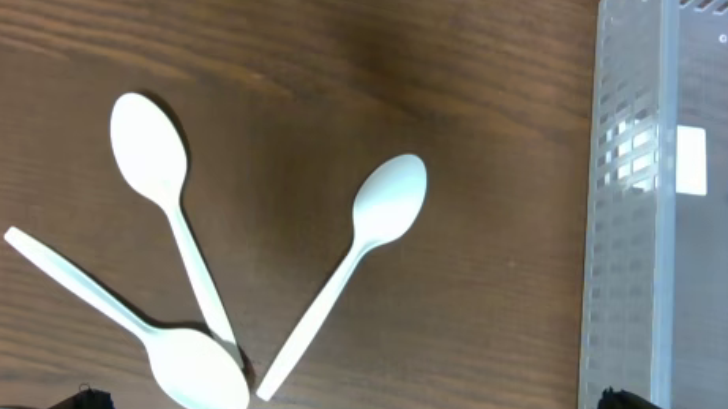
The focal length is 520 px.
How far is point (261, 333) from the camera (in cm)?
29.5
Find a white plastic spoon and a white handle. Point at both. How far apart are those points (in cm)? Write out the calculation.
White plastic spoon: pixel (390, 195), depth: about 31.0 cm
White handle: pixel (54, 266), depth: about 28.9 cm
Offset in the image plane: about 19.7 cm
Depth offset = 31.0 - 28.9 = 2.1 cm
Distance = sqrt(offset in the image plane^2 + depth offset^2) = sqrt(19.7^2 + 2.1^2) = 19.8 cm
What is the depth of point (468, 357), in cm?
30.5
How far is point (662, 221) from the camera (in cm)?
23.9
